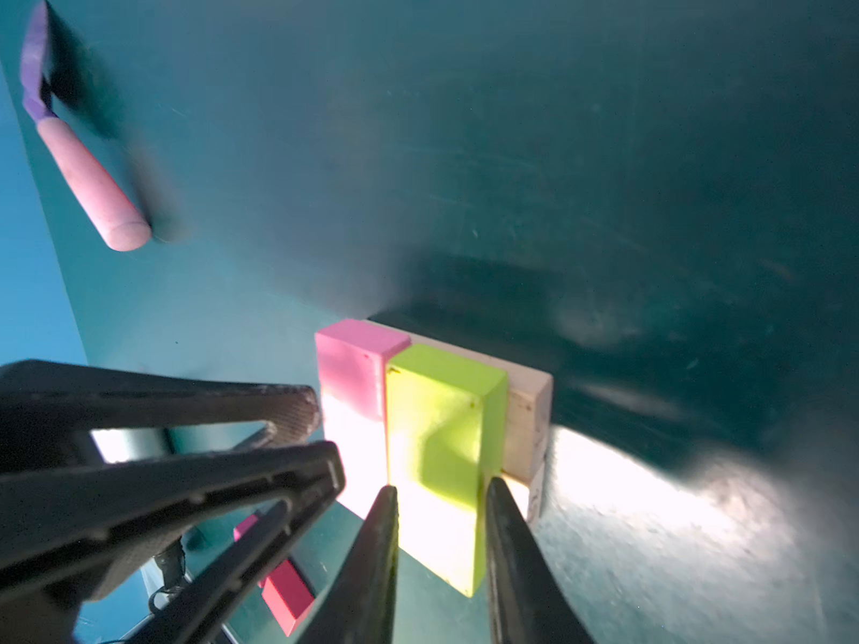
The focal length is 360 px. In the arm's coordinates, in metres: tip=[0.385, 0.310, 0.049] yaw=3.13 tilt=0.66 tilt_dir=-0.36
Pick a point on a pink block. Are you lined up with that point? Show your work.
Pink block: at (356, 347)
Spot straight below the gripper: (437, 492)
Gap right in the image ≈ -0.028 m
Gap up in the image ≈ 0.033 m
Image right, in the arm's axes = (cos(yaw), sin(yaw)) = (cos(3.13), sin(3.13)) = (-1.000, 0.012)
Image up, in the arm's axes = (-sin(yaw), cos(yaw)) = (-0.012, -1.000)
Move = gap right × image right + gap up × image up = -0.028 × (-1.000, 0.012) + 0.033 × (-0.012, -1.000) = (0.028, -0.033) m
Target = tip + move = (0.385, 0.310) + (0.028, -0.033) = (0.413, 0.277) m
Distance to move = √(0.028² + (-0.033)²) = 0.043 m
Lined up (within 0.02 m)? 0.043 ≥ 0.02, so no
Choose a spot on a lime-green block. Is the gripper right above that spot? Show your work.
Lime-green block: at (445, 392)
Spot straight below the gripper: (437, 492)
Gap right in the image ≈ 0.004 m
Gap up in the image ≈ 0.029 m
Image right, in the arm's axes = (cos(yaw), sin(yaw)) = (cos(3.13), sin(3.13)) = (-1.000, 0.012)
Image up, in the arm's axes = (-sin(yaw), cos(yaw)) = (-0.012, -1.000)
Move = gap right × image right + gap up × image up = 0.004 × (-1.000, 0.012) + 0.029 × (-0.012, -1.000) = (-0.004, -0.029) m
Target = tip + move = (0.385, 0.310) + (-0.004, -0.029) = (0.381, 0.281) m
Distance to move = √((-0.004)² + (-0.029)²) = 0.029 m
Lined up (within 0.02 m)? 0.029 ≥ 0.02, so no
